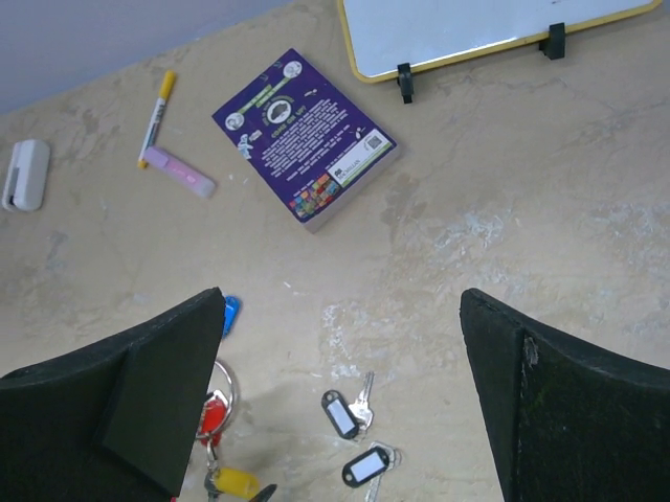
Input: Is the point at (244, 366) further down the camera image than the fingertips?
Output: Yes.
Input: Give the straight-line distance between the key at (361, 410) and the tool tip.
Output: Close to 0.27 meters.
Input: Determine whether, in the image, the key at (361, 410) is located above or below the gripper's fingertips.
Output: In the image, the key at (361, 410) is below the gripper's fingertips.
